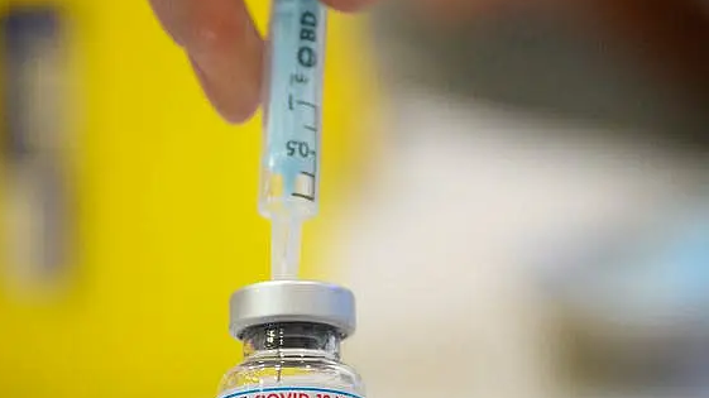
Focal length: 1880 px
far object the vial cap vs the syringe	syringe
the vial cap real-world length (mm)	20
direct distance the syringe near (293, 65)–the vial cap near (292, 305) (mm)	69
